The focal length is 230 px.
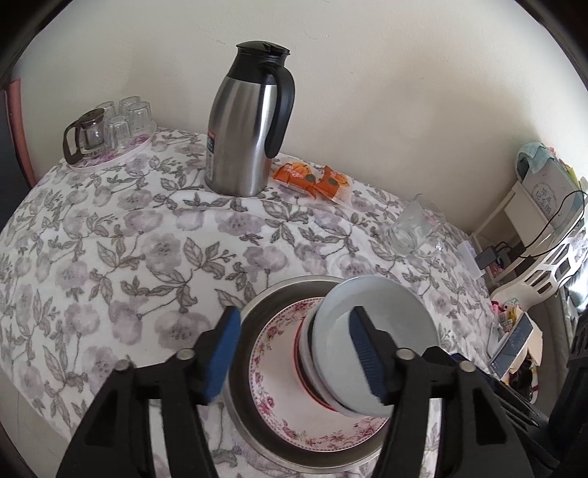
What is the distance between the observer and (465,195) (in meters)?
0.554

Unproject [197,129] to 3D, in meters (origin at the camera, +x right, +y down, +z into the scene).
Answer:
(-0.262, -0.338, 0.512)

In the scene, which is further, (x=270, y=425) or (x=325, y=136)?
(x=325, y=136)

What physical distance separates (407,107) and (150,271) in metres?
0.625

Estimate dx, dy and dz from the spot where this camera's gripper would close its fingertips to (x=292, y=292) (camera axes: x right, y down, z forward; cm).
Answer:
(0.0, 1.1, 12.8)

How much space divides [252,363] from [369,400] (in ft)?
0.388

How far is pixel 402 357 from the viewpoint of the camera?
0.072 meters

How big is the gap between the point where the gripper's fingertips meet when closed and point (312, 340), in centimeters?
3.4

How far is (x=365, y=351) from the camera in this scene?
90mm

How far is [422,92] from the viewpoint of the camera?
36.9 centimetres

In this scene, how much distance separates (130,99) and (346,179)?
0.619 meters

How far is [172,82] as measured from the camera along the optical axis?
15.80 inches

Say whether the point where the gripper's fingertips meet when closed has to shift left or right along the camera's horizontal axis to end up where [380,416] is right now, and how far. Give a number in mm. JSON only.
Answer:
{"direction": "right", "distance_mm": 58}

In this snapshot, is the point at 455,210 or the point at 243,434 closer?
the point at 243,434

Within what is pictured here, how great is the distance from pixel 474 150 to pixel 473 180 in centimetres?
10.7

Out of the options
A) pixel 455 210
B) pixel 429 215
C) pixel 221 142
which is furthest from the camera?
pixel 455 210

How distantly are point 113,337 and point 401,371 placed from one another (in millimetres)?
309

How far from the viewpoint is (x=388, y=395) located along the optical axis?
0.062 metres

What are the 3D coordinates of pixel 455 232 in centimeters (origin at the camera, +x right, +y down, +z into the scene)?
(51.7, -6.4, 58.0)

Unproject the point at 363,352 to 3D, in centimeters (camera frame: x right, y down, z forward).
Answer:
(3.2, 4.5, 9.3)

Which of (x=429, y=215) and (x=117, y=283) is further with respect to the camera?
(x=429, y=215)

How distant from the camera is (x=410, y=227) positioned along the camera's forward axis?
38.8cm

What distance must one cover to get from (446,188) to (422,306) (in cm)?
58.1

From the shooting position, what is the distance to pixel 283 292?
255 millimetres

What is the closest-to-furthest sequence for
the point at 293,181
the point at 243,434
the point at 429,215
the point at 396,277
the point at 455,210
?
the point at 243,434 < the point at 429,215 < the point at 396,277 < the point at 293,181 < the point at 455,210

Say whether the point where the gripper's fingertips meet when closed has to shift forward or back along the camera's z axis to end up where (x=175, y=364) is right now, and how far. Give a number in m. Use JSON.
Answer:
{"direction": "back", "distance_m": 0.062}

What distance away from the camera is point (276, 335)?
0.238 meters
